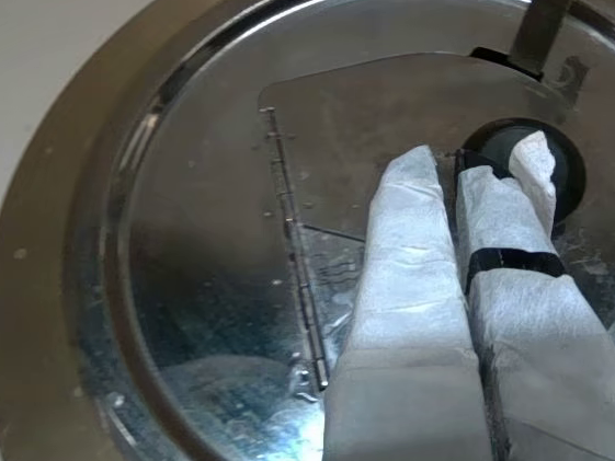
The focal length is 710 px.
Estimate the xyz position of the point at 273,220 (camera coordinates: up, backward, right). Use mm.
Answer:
(4, -240, -10)

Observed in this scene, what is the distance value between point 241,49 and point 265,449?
14.4 centimetres

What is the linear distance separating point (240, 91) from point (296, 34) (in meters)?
0.032

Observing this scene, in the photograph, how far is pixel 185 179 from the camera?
248 millimetres

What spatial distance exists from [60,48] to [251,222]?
0.367 ft

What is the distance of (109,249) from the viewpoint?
23.9 centimetres

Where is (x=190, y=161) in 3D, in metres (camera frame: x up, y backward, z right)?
(0.024, -0.251, -0.039)

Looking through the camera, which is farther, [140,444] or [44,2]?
[44,2]

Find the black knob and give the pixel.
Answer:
(562, 175)

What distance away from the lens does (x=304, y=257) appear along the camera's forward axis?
0.764 feet

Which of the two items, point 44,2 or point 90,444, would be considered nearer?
point 90,444

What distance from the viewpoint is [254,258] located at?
0.235m

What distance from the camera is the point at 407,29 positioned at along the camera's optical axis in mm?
265

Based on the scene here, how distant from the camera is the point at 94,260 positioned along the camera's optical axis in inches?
9.33

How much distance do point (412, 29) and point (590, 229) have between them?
0.102 metres

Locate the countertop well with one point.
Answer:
(52, 166)

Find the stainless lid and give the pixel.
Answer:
[205, 244]

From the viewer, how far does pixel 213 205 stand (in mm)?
244

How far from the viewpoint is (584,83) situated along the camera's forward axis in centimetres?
24.7
